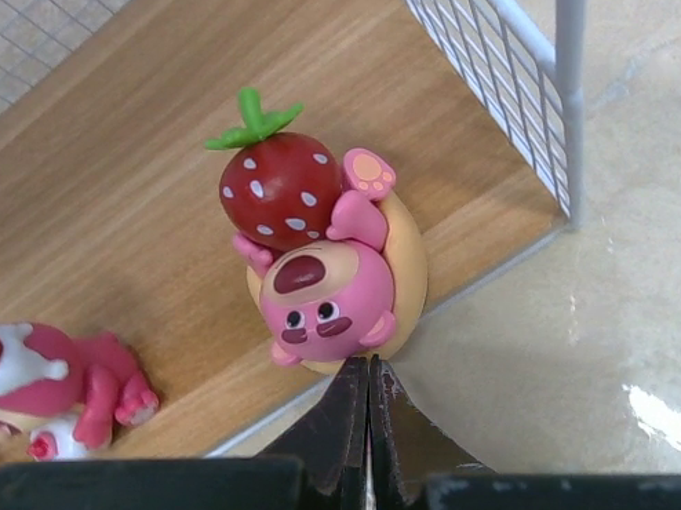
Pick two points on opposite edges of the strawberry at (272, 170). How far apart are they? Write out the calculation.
Actual span: about 2.8 cm
Opposite edges: (222, 203), (317, 141)
Span in pixels = sqrt((317 - 222)^2 + (203 - 141)^2) = 113 px
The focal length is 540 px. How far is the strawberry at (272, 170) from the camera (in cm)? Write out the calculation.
Distance = focal length * actual span / span in pixels = 540 * 2.8 / 113 = 13.4 cm
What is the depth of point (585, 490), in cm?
3.3
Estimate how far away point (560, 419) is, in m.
0.16
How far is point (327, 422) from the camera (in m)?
0.10
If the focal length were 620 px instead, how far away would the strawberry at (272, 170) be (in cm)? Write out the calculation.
Distance = focal length * actual span / span in pixels = 620 * 2.8 / 113 = 15.4 cm
